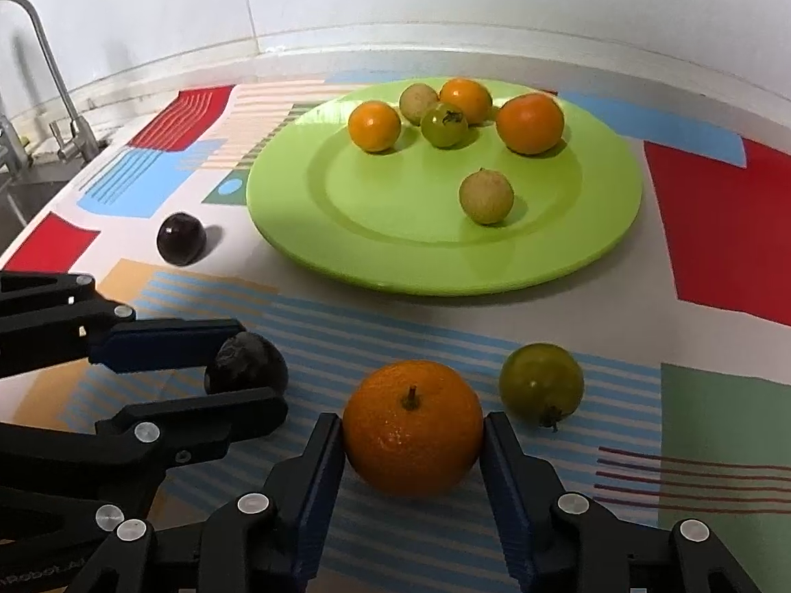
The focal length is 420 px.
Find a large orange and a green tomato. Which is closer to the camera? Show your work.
Large orange: at (413, 426), depth: about 10.3 cm
Green tomato: at (541, 386), depth: about 12.3 cm
Compare the depths: 10.3 < 12.3
Answer: large orange
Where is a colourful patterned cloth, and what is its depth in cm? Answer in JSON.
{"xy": [763, 251], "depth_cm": 18.1}
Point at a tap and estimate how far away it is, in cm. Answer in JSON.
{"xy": [81, 140], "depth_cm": 34.0}
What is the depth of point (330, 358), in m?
0.161
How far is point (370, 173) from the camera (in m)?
0.233
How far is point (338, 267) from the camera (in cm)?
16.7
